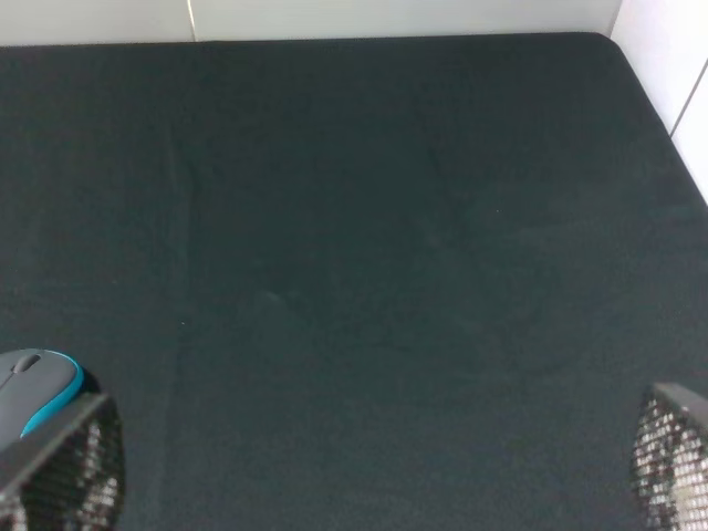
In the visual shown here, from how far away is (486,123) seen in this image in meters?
0.590

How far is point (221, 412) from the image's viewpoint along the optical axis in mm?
404

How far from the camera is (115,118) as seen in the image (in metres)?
0.579

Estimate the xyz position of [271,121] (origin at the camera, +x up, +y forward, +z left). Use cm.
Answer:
(12.5, 58.4, 7.3)

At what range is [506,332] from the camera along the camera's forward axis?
1.466 feet

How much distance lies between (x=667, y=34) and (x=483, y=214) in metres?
0.255

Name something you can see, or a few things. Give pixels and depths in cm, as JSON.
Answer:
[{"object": "mouse", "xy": [33, 387], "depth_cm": 37.6}]

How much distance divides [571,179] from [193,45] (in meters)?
0.375

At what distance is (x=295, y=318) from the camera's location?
1.473ft

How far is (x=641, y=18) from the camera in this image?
2.108 feet

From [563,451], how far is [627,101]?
361 mm

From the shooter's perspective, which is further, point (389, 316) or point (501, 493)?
point (389, 316)

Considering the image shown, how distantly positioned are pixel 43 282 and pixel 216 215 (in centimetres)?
12.7

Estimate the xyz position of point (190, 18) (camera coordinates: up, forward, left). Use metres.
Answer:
(0.238, 0.652, 0.159)

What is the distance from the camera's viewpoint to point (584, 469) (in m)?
0.388

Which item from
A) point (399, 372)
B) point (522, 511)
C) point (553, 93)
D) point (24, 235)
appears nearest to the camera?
point (522, 511)

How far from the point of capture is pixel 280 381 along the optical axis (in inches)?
16.47

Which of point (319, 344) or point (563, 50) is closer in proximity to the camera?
point (319, 344)
